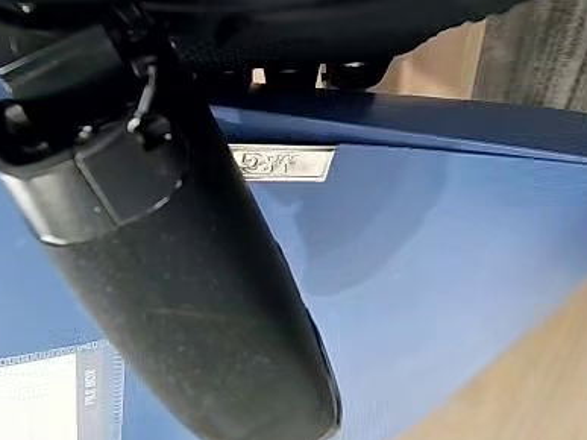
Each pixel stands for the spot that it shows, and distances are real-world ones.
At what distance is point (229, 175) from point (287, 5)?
0.073ft

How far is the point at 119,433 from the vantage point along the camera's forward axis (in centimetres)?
15.3

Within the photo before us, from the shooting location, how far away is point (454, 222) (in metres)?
0.142

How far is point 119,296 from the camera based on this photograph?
0.190 ft

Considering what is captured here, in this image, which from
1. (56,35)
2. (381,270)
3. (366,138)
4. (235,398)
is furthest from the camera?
(381,270)

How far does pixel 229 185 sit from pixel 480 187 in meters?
0.099

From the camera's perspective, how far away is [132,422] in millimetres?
153

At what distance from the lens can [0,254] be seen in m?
0.101

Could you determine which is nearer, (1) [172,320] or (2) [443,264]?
(1) [172,320]

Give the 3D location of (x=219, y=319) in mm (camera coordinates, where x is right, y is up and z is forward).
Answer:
(-10, -14, 63)

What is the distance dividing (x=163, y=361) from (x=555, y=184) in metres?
0.134

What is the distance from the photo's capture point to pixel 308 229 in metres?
0.119

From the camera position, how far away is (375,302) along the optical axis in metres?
0.152

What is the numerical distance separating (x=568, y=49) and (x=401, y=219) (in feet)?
2.316

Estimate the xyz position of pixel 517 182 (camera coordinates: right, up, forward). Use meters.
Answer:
(0.065, 0.011, 0.144)

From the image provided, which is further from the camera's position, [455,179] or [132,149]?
[455,179]

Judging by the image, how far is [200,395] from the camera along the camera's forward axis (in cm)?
6.8

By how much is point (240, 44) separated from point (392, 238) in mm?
84

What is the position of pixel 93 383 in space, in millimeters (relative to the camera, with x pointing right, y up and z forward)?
(-61, -49, 136)

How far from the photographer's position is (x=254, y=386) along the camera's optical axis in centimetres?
6.9

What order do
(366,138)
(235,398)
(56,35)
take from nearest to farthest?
(56,35) < (235,398) < (366,138)

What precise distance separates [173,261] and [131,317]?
1.0cm

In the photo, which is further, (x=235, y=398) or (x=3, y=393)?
(x=3, y=393)
